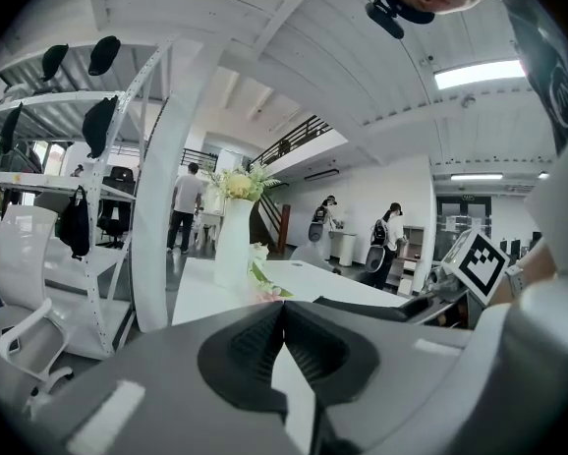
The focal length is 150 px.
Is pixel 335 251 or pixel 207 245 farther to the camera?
pixel 335 251

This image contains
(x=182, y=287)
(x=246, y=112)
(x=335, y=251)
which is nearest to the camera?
(x=182, y=287)

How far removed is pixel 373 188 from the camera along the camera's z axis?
10.140 feet

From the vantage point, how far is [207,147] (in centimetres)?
583.1

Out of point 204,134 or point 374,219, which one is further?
point 204,134

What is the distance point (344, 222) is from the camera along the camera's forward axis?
364.7 cm

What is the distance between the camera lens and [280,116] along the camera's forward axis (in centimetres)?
583.5

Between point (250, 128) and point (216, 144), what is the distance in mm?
1775

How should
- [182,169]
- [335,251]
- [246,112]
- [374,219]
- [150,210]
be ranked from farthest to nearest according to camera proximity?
1. [246,112]
2. [182,169]
3. [335,251]
4. [374,219]
5. [150,210]

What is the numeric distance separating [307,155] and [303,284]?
3443mm

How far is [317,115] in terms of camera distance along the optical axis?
180.7 centimetres

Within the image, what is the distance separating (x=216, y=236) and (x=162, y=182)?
7.423 feet

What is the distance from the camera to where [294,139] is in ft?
13.903

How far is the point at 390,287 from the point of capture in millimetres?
2420

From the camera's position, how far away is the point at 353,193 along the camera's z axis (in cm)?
351.0

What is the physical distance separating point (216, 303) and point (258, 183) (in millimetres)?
311

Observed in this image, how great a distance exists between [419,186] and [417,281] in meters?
1.885

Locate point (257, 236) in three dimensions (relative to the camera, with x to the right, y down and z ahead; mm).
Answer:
(-709, 240, 3987)

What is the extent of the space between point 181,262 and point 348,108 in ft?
11.374

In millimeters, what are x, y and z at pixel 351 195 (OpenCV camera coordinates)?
(1716, -835, 3552)

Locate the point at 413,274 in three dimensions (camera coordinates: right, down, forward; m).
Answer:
(2.270, 0.823, 2.046)

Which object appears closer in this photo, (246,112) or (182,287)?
(182,287)

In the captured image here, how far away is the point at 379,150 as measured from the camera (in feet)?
8.496
